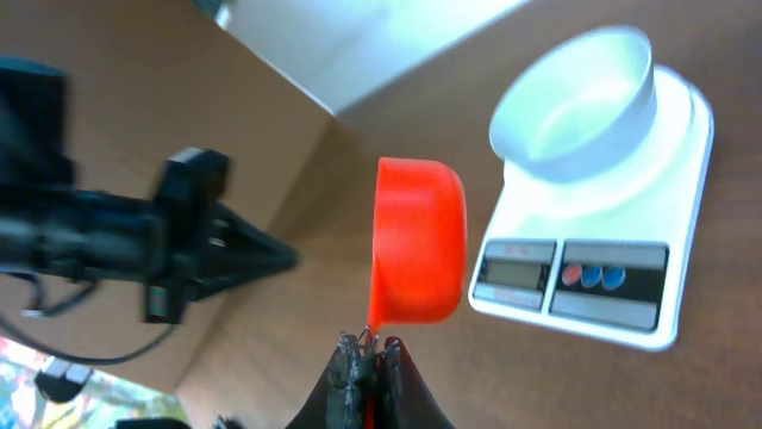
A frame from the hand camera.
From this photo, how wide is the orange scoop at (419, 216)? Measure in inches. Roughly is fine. About 1 in.
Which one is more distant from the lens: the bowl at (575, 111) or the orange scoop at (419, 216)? The bowl.
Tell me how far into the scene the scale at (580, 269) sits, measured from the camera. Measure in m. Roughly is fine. About 0.27 m.
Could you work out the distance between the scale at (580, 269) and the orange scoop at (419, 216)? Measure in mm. About 217 mm.
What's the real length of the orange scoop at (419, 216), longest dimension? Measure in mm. About 46 mm.
